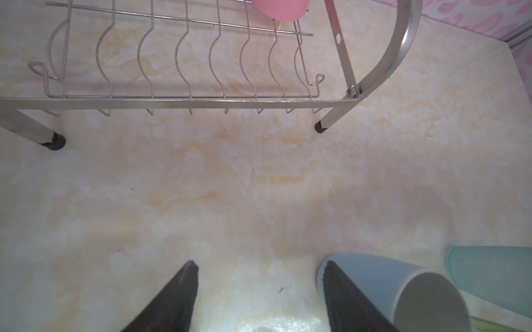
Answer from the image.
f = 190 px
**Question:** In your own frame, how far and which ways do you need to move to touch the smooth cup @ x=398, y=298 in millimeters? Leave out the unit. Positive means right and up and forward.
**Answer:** [98, -47, 14]

